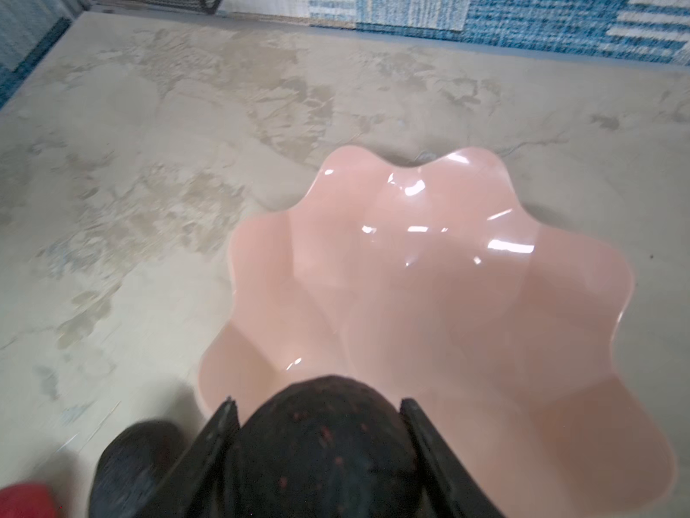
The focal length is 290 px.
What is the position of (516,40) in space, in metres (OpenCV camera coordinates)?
(0.197, -0.238, 0.358)

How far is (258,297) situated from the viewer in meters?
0.21

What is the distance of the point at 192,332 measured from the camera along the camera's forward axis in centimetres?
24.8

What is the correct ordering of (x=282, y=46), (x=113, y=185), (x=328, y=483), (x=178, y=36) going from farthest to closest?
1. (x=178, y=36)
2. (x=282, y=46)
3. (x=113, y=185)
4. (x=328, y=483)

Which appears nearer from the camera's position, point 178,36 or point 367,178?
point 367,178

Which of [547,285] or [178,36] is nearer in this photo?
[547,285]

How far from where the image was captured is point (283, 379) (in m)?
0.21

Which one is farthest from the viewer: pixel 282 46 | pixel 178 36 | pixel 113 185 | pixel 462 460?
pixel 178 36

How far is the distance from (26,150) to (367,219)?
1.480 ft

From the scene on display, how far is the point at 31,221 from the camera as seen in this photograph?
299mm

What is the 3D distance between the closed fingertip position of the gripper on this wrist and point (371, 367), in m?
0.14

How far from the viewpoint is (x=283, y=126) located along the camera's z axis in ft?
1.05

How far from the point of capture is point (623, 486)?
153 mm

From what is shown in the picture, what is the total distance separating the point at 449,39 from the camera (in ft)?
1.23

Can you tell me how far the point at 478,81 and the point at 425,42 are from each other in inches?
3.28

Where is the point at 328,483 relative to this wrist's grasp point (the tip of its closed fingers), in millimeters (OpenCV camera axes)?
(7, -6, -34)

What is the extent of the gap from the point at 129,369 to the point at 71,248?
152 mm

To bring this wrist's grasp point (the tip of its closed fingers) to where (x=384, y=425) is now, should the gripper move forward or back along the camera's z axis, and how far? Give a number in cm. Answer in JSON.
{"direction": "back", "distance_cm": 2.2}

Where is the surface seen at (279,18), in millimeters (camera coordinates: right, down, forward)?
(-92, -313, 395)

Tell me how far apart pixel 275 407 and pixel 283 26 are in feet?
1.49

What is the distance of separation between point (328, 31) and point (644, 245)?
1.274 ft

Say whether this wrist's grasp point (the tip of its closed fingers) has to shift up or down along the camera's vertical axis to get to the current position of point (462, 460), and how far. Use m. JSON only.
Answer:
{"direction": "down", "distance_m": 0.068}

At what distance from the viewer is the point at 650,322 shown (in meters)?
0.23

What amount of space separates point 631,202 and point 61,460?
20.18 inches

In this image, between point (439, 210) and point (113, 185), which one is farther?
point (113, 185)

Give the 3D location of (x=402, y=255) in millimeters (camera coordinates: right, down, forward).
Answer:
(46, -2, 247)

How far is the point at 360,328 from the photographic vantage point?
0.23m
